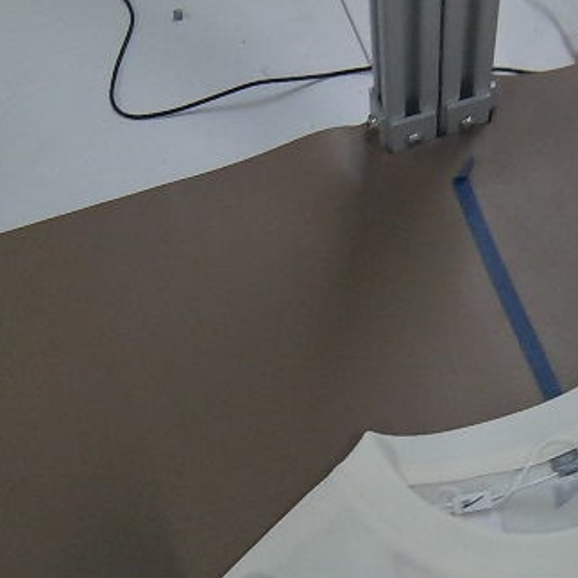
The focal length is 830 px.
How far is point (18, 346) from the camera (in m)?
0.449
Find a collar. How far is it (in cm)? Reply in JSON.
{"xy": [555, 559], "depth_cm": 37.9}
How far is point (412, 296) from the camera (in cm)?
44.6
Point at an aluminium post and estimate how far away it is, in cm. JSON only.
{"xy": [417, 58], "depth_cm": 43.6}
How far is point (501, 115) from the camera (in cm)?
49.6
